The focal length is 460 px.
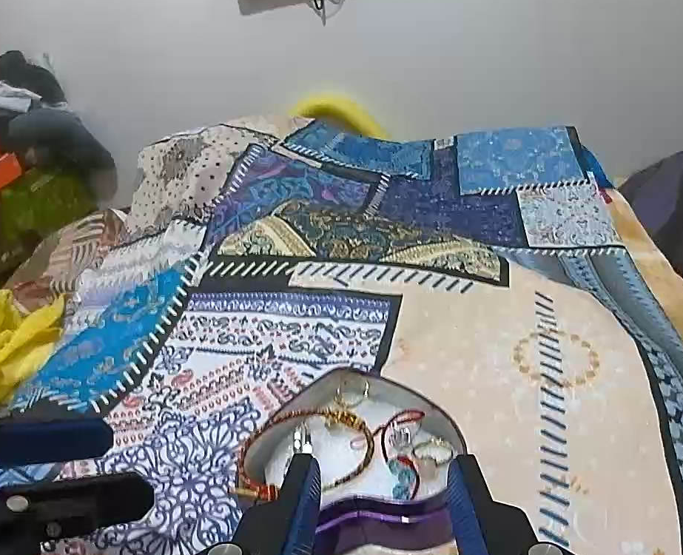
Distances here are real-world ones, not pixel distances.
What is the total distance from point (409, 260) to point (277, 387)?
0.139 m

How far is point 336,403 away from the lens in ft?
0.746

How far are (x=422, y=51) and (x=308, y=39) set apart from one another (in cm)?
34.8

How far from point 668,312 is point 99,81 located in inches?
72.68

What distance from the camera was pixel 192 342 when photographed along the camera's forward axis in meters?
0.323

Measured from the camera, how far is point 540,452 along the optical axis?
193 millimetres

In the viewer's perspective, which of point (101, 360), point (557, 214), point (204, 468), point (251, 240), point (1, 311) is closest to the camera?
point (204, 468)

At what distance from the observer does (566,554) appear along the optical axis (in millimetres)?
65

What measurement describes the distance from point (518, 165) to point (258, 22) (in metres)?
1.057

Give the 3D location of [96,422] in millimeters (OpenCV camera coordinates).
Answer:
(-98, 53, 156)

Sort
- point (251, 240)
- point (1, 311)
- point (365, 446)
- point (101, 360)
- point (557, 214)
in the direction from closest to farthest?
point (365, 446) → point (101, 360) → point (251, 240) → point (557, 214) → point (1, 311)

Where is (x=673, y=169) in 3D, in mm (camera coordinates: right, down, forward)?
(954, -365, 1064)

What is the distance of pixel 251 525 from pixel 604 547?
14.9 centimetres

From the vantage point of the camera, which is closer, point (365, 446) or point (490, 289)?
point (365, 446)

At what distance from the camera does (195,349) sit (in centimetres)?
31.6

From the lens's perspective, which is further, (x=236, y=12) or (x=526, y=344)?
(x=236, y=12)

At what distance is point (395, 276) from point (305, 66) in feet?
4.054

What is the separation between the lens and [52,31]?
4.456 feet

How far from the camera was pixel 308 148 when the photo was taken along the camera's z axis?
757mm

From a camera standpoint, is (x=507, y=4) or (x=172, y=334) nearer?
(x=172, y=334)

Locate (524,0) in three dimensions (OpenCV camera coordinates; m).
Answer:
(0.501, -0.841, 1.089)

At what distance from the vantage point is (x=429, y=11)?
3.868 feet

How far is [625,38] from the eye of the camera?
1056mm
